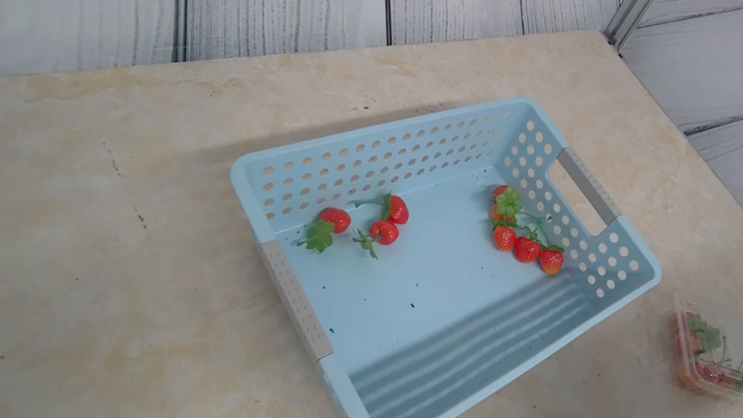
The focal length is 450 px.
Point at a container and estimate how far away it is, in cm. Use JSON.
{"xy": [718, 334], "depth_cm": 47.4}
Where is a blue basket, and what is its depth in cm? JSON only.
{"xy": [426, 325], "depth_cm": 38.0}
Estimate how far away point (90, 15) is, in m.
0.376
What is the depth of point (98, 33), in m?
0.388
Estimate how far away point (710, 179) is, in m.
0.653
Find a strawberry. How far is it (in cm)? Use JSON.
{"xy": [502, 236], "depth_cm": 43.6}
